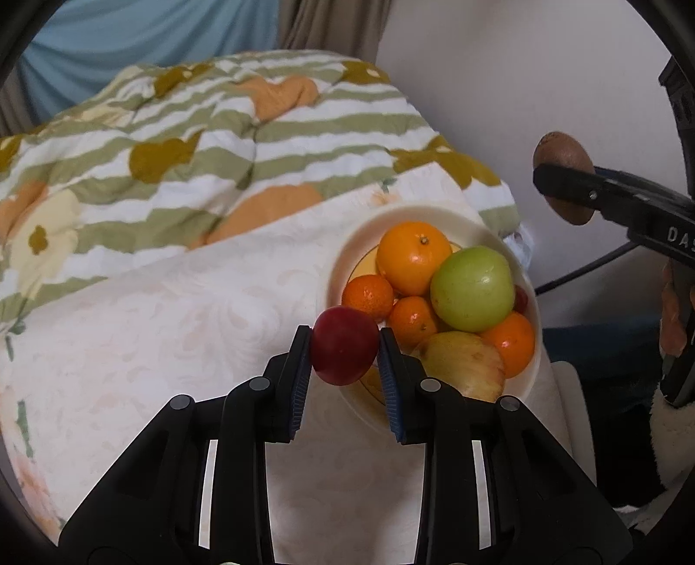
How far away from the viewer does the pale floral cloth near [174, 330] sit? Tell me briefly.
It's roughly 16.8 cm from the lens.
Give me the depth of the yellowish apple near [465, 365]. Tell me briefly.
Roughly 12.3 cm.
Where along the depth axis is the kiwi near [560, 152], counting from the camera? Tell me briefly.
I'd estimate 10.3 cm.
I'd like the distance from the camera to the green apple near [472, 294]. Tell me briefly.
I'd estimate 13.7 cm.
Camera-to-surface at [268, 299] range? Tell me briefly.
19.5 cm from the camera.
